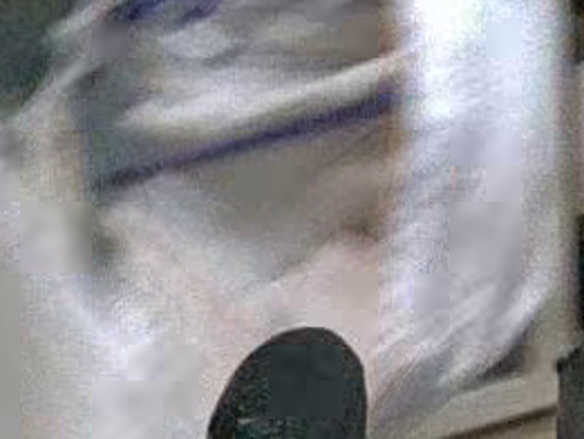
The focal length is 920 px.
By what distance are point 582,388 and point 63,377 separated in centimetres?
36.6

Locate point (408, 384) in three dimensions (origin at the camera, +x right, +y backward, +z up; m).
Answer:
(0.055, -0.415, -0.076)

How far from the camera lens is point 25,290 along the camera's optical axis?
1.355 ft

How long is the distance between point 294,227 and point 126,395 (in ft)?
0.511

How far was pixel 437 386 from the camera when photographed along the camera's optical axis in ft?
1.397

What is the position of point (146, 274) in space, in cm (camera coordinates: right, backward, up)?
(-8.0, -52.6, -3.2)

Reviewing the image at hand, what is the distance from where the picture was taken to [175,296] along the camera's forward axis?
52.4 cm

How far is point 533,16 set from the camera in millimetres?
396

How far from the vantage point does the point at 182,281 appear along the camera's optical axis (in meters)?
0.527

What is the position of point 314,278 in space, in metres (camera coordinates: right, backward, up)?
(0.014, -0.518, -0.034)

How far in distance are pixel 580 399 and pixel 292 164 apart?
1.328ft

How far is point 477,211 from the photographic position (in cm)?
39.7

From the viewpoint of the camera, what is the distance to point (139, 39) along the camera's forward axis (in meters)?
0.496

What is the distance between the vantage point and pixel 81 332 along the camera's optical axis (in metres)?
0.401

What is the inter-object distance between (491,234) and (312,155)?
0.379ft

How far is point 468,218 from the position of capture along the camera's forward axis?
0.397 m

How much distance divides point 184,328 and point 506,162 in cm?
21.5
